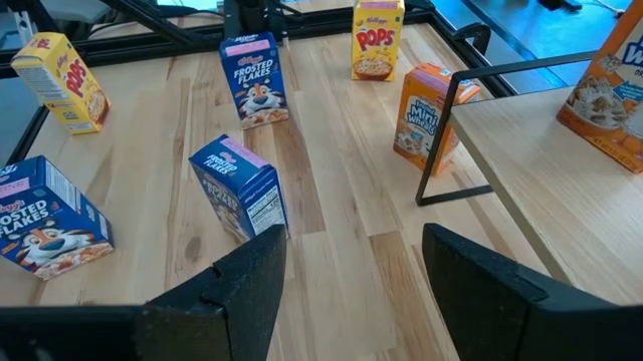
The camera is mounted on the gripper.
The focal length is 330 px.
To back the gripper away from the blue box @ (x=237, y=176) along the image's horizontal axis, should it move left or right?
right
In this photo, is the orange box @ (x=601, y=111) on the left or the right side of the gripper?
right
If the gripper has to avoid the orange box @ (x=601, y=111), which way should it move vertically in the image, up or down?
down
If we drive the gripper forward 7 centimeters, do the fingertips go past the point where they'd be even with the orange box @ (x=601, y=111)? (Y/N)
N
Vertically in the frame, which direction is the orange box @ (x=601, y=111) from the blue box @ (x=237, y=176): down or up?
up
